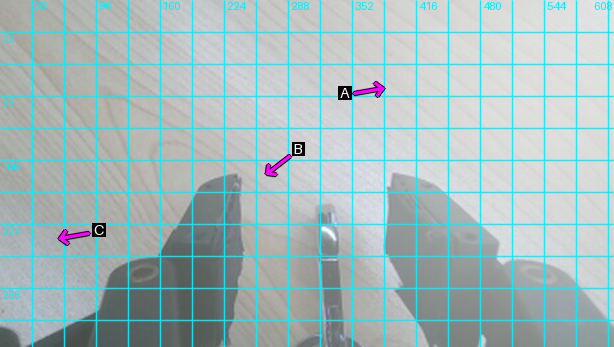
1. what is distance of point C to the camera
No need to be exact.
~0.13 m
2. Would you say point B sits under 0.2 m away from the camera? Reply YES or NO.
YES
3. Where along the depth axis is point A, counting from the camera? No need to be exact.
~0.15 m
